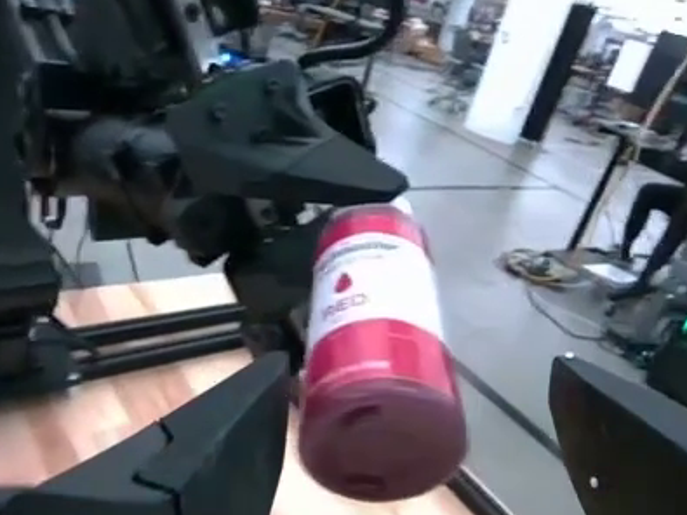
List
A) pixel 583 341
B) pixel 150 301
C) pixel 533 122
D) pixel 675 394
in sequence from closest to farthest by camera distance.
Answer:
pixel 150 301, pixel 675 394, pixel 583 341, pixel 533 122

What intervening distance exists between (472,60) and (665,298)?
12.214 ft

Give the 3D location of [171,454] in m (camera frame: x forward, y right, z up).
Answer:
(0.067, -0.021, -0.024)

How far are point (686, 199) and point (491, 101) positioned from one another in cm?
284.6

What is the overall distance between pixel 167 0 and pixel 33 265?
413 mm

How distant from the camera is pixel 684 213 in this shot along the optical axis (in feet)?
9.641

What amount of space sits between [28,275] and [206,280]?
347 mm

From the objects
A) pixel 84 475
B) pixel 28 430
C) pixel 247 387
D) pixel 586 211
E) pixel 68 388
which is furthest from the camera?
pixel 586 211

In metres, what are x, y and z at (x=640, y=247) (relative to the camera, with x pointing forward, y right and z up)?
(3.576, 1.931, 0.062)

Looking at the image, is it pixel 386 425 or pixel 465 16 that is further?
pixel 465 16

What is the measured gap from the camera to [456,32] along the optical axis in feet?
19.132

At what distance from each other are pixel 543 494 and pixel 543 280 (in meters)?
1.793

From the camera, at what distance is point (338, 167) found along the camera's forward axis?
0.180 metres

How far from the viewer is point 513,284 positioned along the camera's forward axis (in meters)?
3.495

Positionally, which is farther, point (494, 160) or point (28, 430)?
point (494, 160)

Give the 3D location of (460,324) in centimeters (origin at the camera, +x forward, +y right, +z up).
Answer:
(289.7, 60.5, -34.8)

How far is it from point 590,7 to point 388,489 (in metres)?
5.509

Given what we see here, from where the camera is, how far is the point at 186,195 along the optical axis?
226 millimetres

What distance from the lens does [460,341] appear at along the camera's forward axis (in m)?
2.743

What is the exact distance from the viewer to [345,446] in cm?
11.0

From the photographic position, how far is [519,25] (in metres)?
5.181

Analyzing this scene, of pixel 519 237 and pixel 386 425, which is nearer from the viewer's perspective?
pixel 386 425

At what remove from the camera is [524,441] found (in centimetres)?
222.5
